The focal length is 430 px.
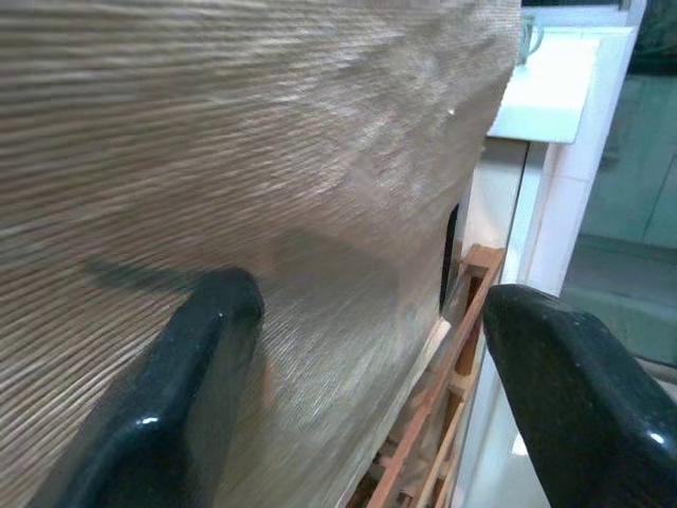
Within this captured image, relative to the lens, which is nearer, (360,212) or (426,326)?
(360,212)

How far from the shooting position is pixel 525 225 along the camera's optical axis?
49.0 centimetres

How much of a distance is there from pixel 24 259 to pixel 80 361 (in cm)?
2.4

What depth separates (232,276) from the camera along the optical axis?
0.09 metres

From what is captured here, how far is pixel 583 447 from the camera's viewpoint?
6.4cm

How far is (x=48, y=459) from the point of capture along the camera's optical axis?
0.265 feet

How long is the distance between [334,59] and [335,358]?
0.11 m

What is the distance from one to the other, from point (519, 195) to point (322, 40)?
39.0 centimetres

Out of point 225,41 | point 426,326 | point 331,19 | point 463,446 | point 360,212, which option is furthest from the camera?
point 463,446

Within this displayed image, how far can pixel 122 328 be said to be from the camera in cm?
8.4

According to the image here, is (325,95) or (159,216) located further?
(325,95)

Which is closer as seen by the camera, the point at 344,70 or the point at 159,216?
the point at 159,216

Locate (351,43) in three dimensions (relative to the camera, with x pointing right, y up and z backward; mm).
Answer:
(3, 52, -104)

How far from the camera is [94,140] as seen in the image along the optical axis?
67 mm

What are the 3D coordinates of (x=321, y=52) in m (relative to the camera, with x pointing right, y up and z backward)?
(-0.004, 0.046, -0.095)

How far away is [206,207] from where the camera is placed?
0.09 meters

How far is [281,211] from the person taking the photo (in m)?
0.10

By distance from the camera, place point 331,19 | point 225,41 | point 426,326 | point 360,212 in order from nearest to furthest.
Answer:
point 225,41 < point 331,19 < point 360,212 < point 426,326

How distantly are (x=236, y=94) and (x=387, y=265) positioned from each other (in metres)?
0.12

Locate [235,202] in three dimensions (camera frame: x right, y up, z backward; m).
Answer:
(-0.022, 0.012, -0.090)

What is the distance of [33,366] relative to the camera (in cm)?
7.5

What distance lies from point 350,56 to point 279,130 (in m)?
0.03

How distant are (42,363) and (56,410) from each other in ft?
0.04
